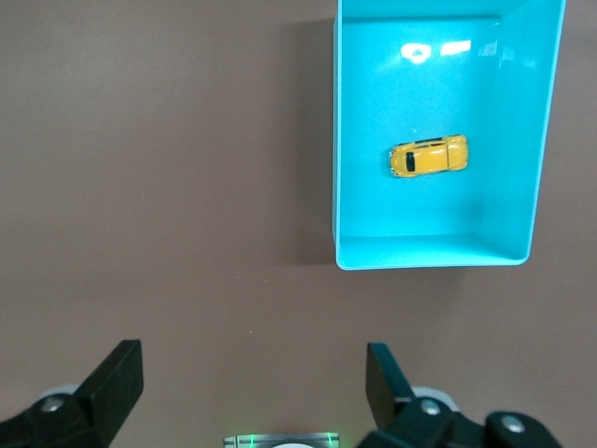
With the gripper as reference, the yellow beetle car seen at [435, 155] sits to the right.
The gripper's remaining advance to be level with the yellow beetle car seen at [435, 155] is 35 centimetres.
